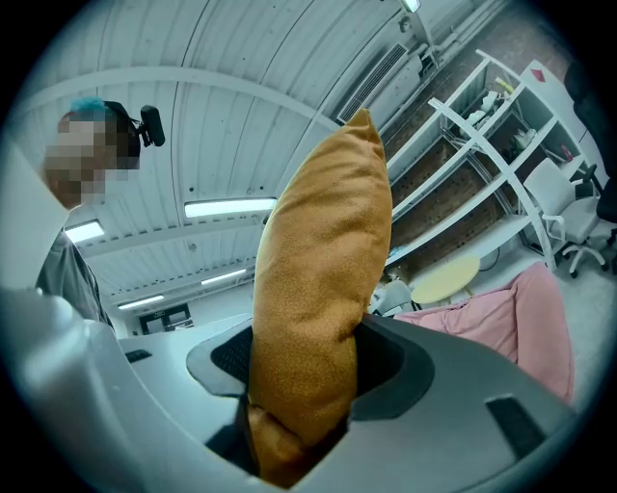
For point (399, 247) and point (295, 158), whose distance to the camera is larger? point (295, 158)
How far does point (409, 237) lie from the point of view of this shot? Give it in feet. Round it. ~6 feet
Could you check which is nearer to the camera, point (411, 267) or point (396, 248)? point (396, 248)
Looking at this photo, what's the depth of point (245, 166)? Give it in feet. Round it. ~5 feet
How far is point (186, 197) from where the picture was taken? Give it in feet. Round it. ~5 feet
